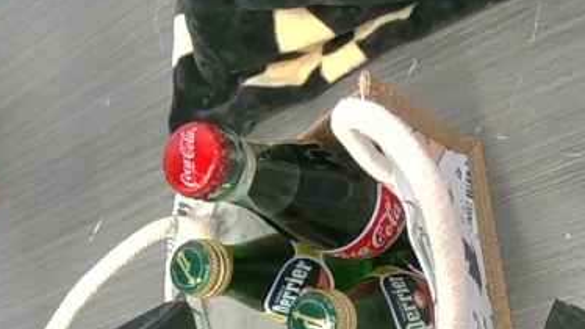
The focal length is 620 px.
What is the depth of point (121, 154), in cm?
57.6
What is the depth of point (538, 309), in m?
0.400
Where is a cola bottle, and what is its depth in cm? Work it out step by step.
Position in the image: (310, 190)
Endpoints: (275, 228), (308, 142)
Size in pixels = sqrt((308 - 275)^2 + (228 - 142)^2) = 92 px
Actual size: about 4.1 cm
Depth = focal length * actual size / size in pixels = 620 * 4.1 / 92 = 27.6 cm
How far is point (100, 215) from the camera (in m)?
0.581
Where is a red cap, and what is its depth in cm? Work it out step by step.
Position in the image: (194, 163)
Endpoints: (197, 122), (197, 196)
Size in pixels = 196 - 122 = 74 px
Actual size: about 2.6 cm
Depth = focal length * actual size / size in pixels = 620 * 2.6 / 74 = 21.8 cm
